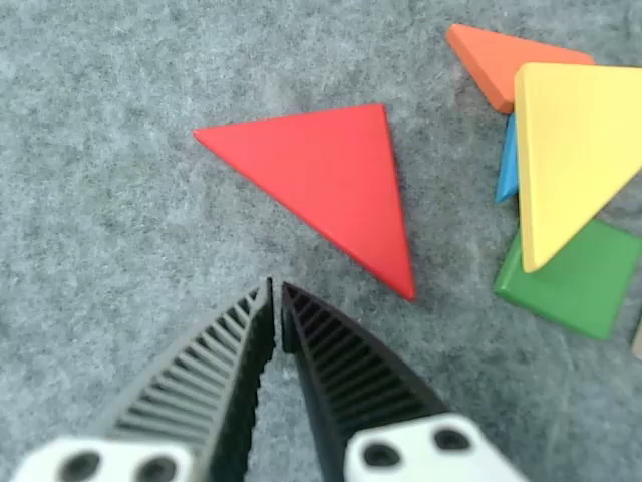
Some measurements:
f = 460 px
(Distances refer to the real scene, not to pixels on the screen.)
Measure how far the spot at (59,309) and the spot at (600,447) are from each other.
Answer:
0.155 meters
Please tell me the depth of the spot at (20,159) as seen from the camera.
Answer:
0.140 meters
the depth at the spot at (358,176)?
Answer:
0.128 meters
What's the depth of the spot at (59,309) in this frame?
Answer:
0.132 meters
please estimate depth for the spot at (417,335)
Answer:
0.127 meters
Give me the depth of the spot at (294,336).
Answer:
0.106 meters
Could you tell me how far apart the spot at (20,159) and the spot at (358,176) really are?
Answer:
0.103 meters
